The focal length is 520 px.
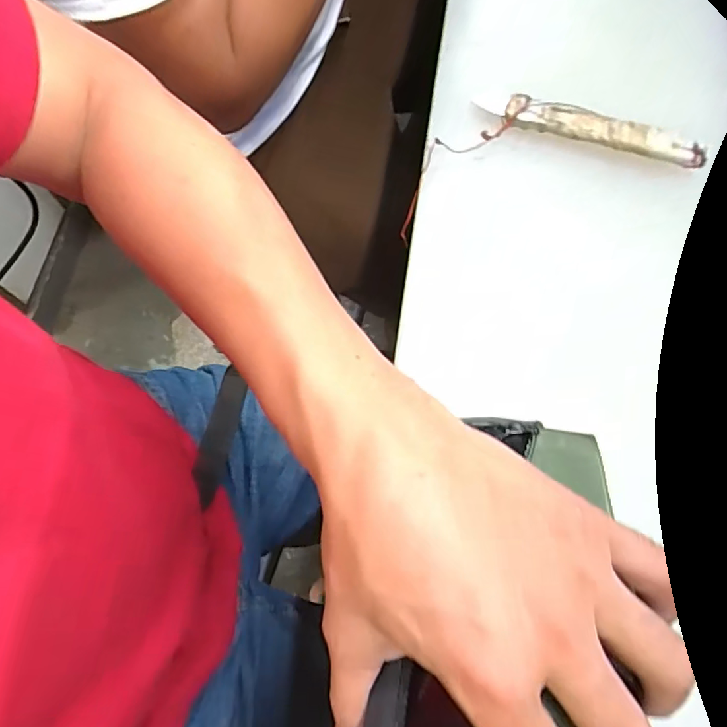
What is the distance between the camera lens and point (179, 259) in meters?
0.249

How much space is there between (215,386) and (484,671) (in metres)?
0.382

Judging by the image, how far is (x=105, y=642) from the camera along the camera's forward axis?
26.2 cm

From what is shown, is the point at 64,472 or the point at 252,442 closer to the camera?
the point at 64,472

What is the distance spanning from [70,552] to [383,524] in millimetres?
162

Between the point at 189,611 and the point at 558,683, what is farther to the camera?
the point at 189,611

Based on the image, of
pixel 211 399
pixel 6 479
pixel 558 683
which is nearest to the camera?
pixel 558 683

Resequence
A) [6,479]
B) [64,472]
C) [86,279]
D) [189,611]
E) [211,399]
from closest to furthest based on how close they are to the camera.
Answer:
[6,479]
[64,472]
[189,611]
[211,399]
[86,279]

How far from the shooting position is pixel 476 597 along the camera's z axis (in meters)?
0.175

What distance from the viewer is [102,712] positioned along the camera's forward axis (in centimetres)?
25.3

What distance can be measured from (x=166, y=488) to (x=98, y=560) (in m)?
0.084

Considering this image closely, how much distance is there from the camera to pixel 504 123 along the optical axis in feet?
1.295

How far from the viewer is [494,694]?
16.7cm

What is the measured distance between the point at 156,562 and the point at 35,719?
0.347 ft

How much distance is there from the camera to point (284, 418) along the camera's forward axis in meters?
0.222

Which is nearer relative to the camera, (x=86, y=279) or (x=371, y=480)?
(x=371, y=480)

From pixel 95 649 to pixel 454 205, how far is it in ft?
1.275

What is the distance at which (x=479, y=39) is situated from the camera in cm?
44.0

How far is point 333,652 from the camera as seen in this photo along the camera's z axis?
209mm

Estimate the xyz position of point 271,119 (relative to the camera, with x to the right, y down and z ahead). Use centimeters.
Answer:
(-9.5, -25.3, 54.4)

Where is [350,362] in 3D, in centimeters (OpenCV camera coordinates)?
(-0.5, -0.1, 22.3)

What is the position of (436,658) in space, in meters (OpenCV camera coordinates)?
(0.024, 0.098, 0.175)

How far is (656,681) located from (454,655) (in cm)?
7.6
